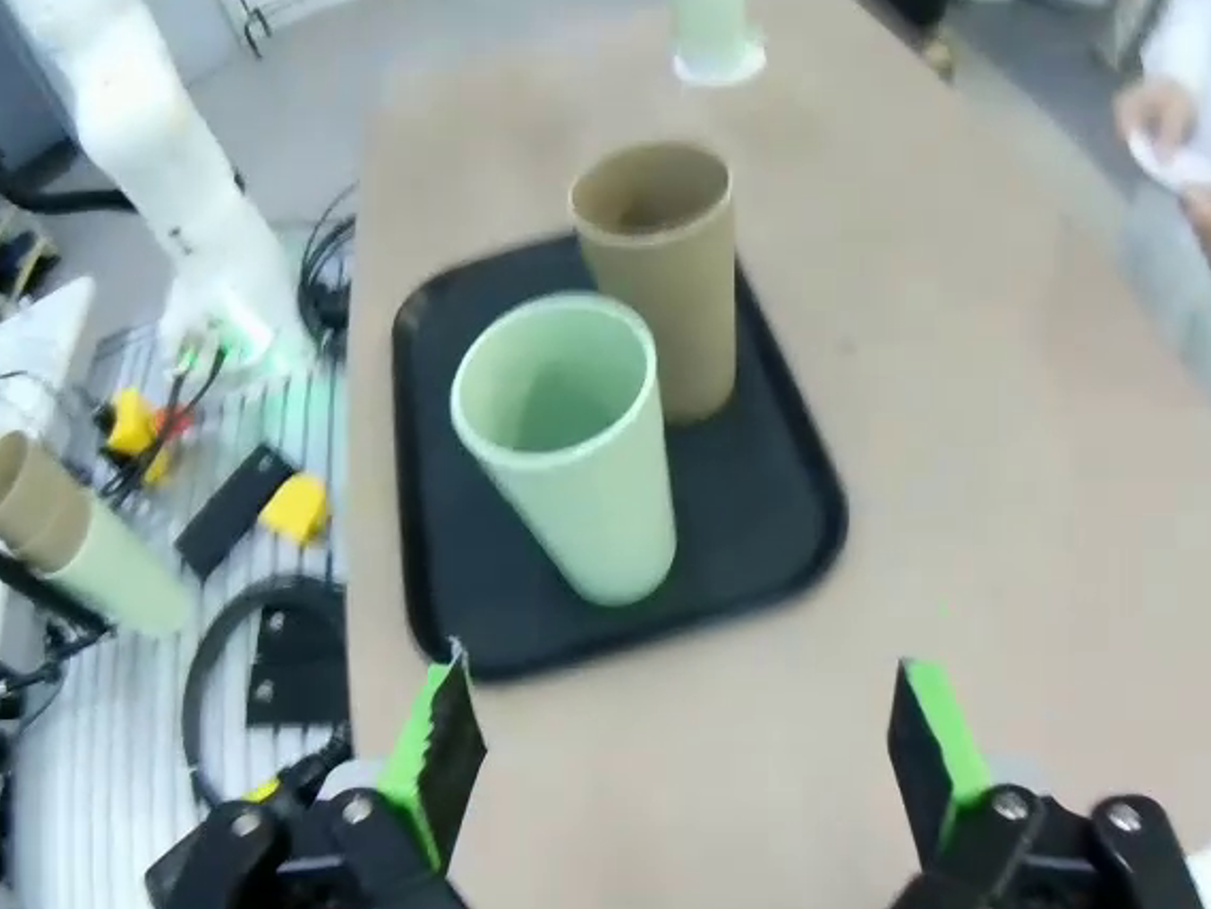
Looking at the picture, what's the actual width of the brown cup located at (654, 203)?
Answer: 70 mm
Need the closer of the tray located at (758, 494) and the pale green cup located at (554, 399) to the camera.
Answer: the pale green cup
